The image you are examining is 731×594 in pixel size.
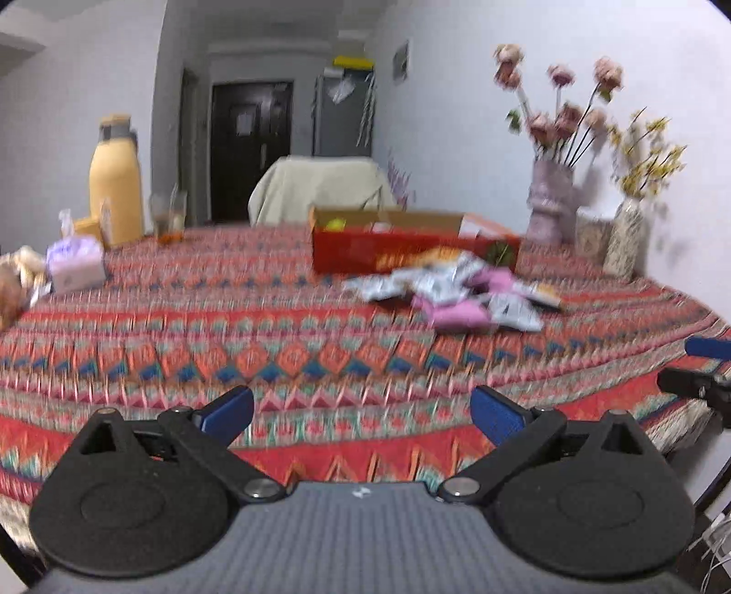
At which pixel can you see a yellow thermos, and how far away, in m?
(114, 183), 0.561 m

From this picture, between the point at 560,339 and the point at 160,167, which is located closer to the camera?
the point at 560,339

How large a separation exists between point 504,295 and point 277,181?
3.845 ft

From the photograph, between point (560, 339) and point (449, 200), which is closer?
point (560, 339)

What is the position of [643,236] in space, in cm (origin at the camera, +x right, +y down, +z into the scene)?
(68.3, -16.4, 60.8)

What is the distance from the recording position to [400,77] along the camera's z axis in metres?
2.13

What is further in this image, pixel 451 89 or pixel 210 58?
pixel 210 58

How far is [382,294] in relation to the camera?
37.4cm

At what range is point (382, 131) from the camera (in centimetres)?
268.7

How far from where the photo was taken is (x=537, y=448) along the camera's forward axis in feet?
0.23

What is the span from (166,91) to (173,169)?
82.4 centimetres

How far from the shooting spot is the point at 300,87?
4.05 meters

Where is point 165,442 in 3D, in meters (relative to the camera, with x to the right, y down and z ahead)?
(-0.055, 0.039, 0.078)

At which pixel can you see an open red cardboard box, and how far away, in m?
[411, 249], 0.467 m

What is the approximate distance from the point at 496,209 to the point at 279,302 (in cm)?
115.8

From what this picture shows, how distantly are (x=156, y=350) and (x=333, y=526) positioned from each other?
0.940ft

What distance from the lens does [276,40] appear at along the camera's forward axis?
3437 millimetres

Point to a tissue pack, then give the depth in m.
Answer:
[76,265], 0.361 m

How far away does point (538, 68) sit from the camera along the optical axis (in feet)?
2.81

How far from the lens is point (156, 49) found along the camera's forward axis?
1785 mm

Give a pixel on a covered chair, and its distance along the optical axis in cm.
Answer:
(320, 188), 131.5 cm
